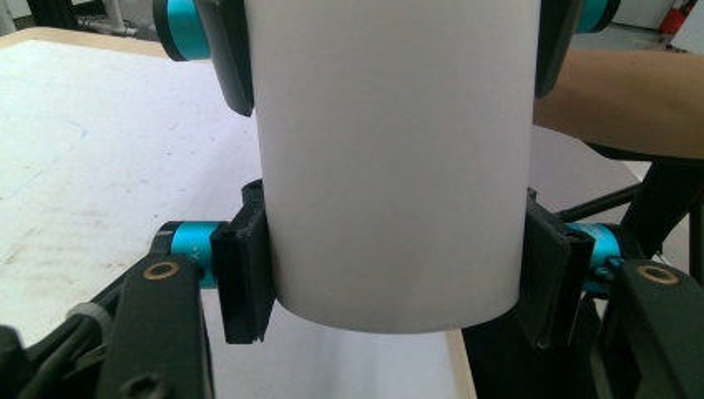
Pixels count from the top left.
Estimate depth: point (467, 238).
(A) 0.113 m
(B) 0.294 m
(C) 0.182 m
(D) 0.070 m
D
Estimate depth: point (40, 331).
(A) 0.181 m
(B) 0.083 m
A
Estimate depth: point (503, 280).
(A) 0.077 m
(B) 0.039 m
A
